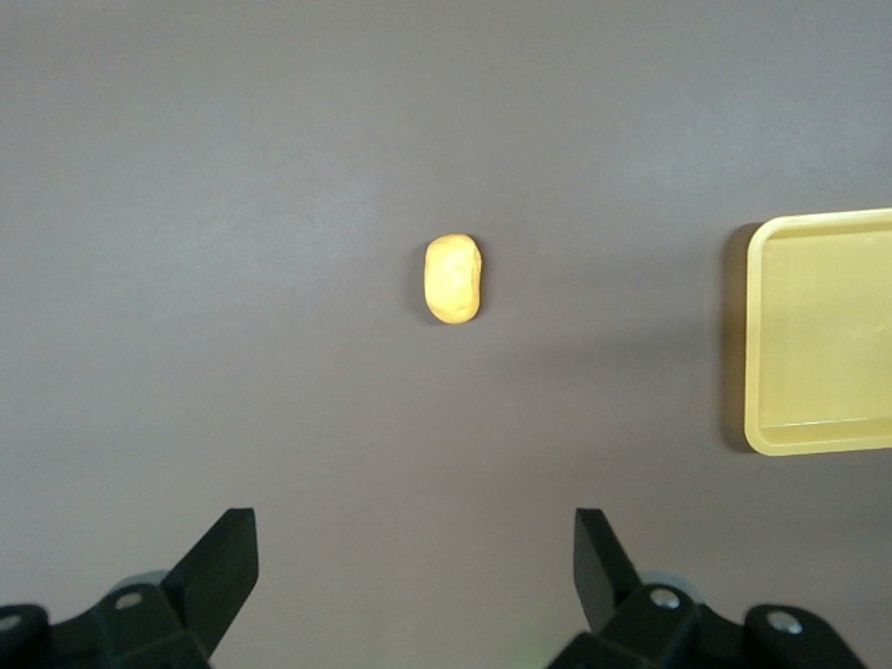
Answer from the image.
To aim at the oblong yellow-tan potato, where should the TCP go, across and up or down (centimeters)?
right: 1.3 centimeters and up: 10.5 centimeters
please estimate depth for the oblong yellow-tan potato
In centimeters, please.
approx. 54.7 centimeters
